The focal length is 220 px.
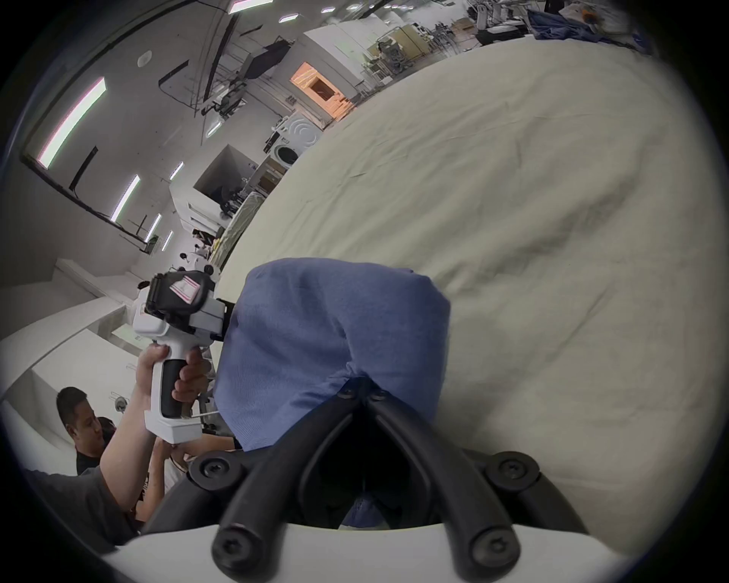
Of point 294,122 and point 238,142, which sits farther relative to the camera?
point 238,142

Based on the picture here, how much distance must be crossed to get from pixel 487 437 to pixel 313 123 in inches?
138.99

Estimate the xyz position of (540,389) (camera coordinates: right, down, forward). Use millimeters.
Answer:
(71, 39, 62)

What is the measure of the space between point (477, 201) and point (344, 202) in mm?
183

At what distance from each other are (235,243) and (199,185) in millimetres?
6152

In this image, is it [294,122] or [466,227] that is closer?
[466,227]

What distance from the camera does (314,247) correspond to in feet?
0.845

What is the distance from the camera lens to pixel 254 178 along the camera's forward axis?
321.3cm

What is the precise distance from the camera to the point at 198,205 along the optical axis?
4.923 metres

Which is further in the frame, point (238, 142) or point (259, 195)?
point (238, 142)

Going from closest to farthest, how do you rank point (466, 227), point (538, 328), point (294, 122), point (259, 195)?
point (538, 328) < point (466, 227) < point (259, 195) < point (294, 122)

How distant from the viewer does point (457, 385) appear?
8.8 cm

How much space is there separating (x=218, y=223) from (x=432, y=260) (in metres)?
7.338

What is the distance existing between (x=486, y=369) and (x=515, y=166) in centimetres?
13.6

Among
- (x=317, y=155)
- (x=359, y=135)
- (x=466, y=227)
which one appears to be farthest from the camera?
(x=317, y=155)

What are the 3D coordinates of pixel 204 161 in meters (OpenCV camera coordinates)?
(-5.024, -4.092, 4.723)

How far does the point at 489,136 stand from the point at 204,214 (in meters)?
7.414

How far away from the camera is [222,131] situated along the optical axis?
471.8 centimetres

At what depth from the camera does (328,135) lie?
824 mm

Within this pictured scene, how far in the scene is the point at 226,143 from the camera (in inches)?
194.21

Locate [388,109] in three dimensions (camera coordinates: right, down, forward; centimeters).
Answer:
(5.9, -45.4, 40.9)

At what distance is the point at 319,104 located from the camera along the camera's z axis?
5.158 meters

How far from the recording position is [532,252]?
3.43 inches
